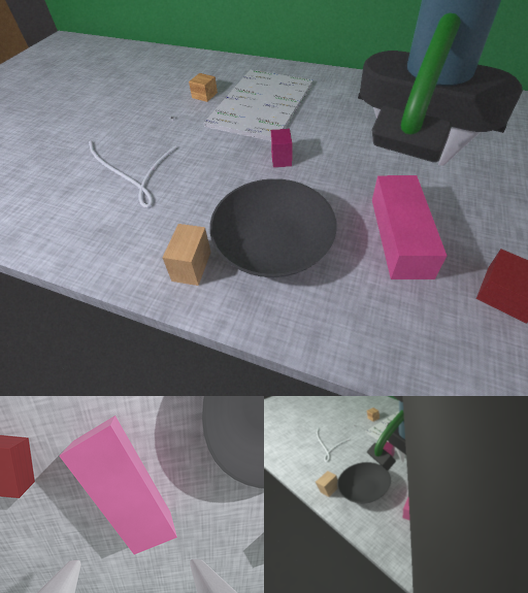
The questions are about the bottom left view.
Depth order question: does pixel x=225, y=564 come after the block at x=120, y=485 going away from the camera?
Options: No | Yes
Yes

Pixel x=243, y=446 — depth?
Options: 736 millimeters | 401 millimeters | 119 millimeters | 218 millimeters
218 millimeters

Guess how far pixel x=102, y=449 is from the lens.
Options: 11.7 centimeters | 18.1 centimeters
18.1 centimeters

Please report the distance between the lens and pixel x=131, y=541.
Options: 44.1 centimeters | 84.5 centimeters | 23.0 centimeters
23.0 centimeters

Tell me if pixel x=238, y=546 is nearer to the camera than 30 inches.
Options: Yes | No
Yes

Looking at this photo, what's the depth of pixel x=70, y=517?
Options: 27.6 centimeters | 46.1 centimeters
27.6 centimeters

